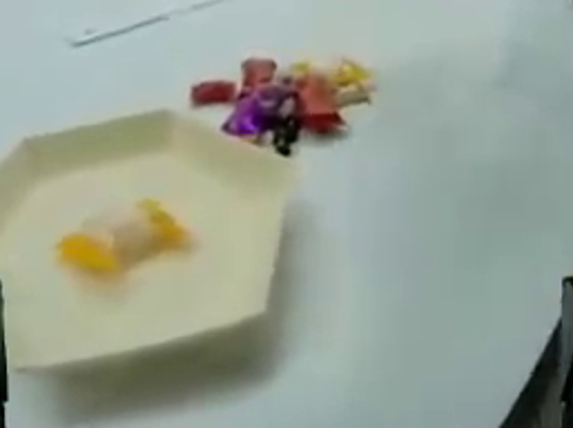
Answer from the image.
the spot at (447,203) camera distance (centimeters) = 30.7
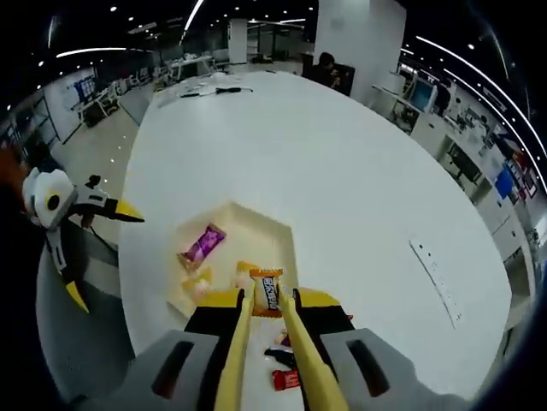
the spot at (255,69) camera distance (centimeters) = 388.4
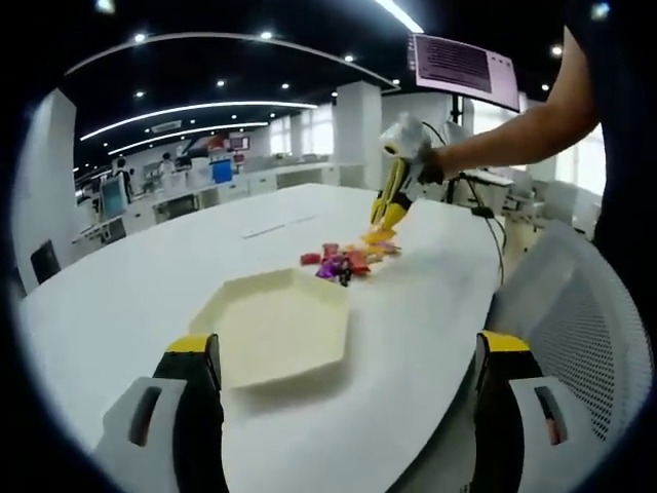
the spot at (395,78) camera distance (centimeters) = 357.0
